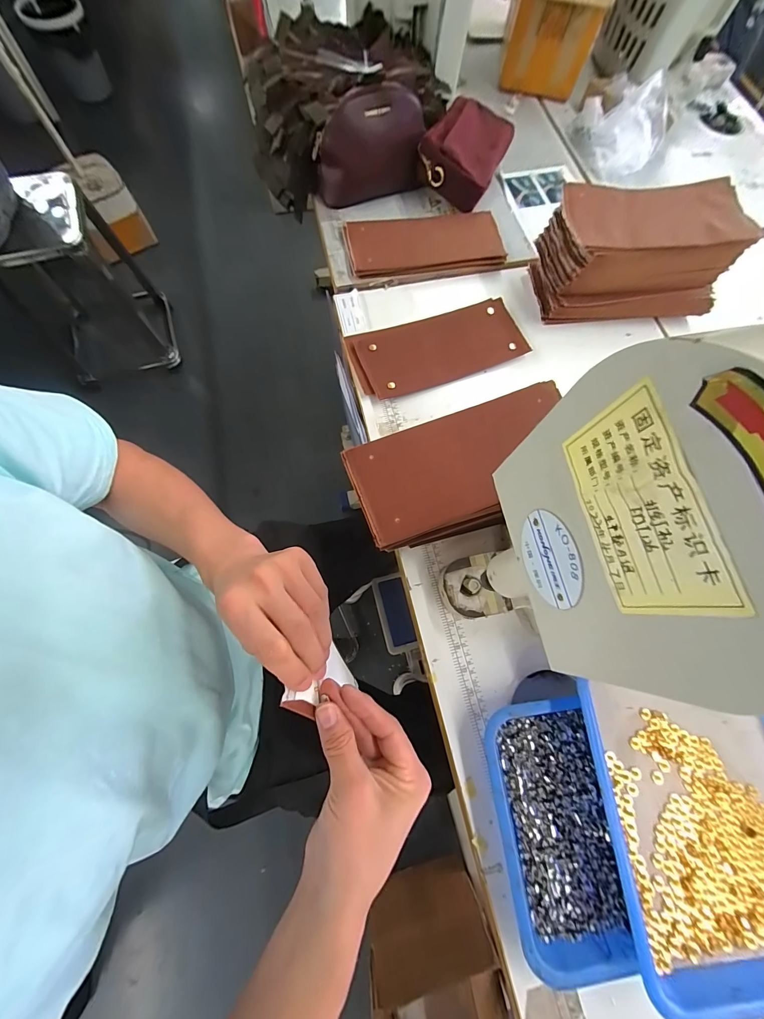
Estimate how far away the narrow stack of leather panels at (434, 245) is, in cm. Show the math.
Edges: (347, 251), (501, 239)
Physical size ≈ 26.1 cm
Apparent size = √((501 - 347)² + (251 - 239)²) = 154 px
Focal length ≈ 350 px
Depth = focal length · physical size / apparent size = 350 · 26.1 / 154 = 59.3 cm
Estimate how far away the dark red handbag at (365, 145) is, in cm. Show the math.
Edges: (367, 85), (367, 202)
Physical size ≈ 19.1 cm
Apparent size = 202 - 85 = 117 px
Depth = focal length · physical size / apparent size = 350 · 19.1 / 117 = 57.1 cm
